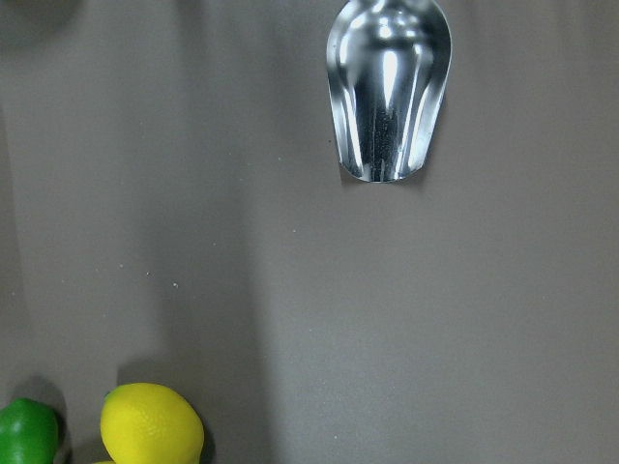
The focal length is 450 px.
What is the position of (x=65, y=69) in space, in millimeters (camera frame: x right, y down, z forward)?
(-217, -143, 395)

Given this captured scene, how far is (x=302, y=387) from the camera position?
1.276 feet

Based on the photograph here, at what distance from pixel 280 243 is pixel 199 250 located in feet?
0.235

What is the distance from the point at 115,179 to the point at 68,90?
9.0cm

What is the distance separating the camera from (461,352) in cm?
38.2

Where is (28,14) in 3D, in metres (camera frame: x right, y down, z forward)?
(-0.251, -0.192, 0.396)

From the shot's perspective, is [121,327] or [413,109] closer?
[413,109]

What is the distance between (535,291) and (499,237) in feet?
0.180

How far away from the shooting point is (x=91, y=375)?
0.399 meters

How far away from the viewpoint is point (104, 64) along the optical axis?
0.393m

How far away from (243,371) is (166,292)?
9.7 centimetres

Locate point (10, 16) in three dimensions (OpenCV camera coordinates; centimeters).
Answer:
(-26.9, -19.1, 39.7)

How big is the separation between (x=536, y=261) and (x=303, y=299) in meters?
0.200

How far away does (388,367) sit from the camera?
1.264 feet

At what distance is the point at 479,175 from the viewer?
1.241ft

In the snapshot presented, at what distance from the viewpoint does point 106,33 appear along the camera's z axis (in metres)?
0.392

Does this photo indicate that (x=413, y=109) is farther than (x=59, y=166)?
No

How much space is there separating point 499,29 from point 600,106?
0.106 m

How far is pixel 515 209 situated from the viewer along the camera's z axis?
377 mm

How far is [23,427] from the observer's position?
0.359 m
